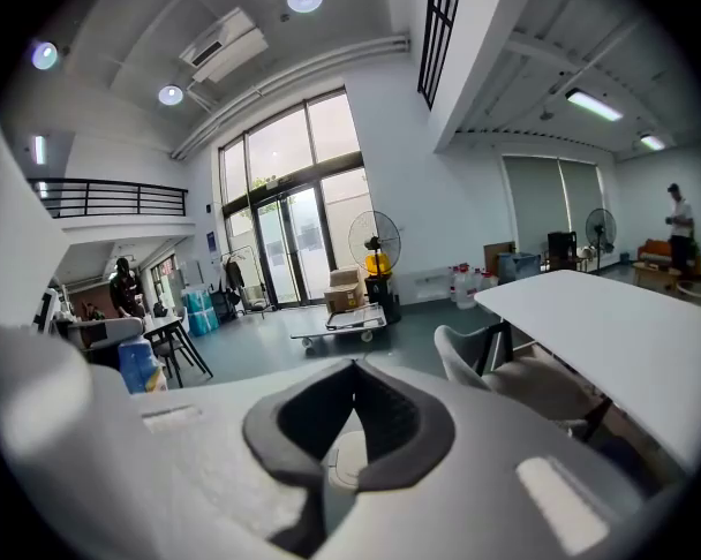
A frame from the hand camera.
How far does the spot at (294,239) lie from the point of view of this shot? Maybe 136in.
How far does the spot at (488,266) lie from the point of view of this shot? Maybe 98in.
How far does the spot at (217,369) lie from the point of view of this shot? Maybe 68in.
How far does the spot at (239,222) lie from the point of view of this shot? Maybe 144in.
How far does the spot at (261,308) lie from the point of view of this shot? Maybe 139in.
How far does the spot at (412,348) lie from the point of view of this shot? Maybe 63in.
